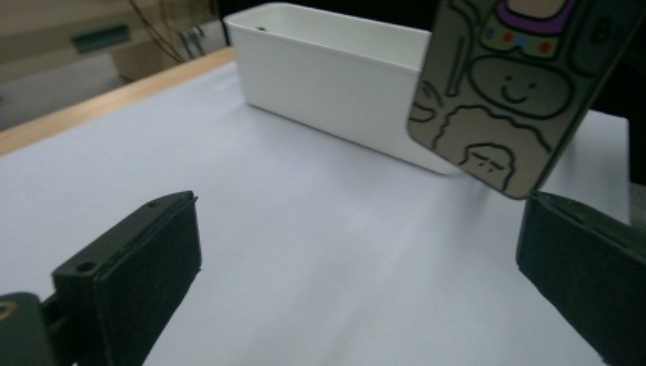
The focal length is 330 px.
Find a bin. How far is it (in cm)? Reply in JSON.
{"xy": [335, 84], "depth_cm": 30.4}
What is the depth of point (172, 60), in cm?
151.9
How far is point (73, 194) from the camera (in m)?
0.279
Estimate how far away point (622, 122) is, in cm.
37.5
